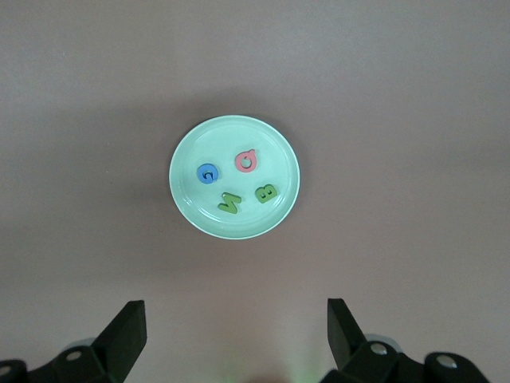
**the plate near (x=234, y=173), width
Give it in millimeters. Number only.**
197

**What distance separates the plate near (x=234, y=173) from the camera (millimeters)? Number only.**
488

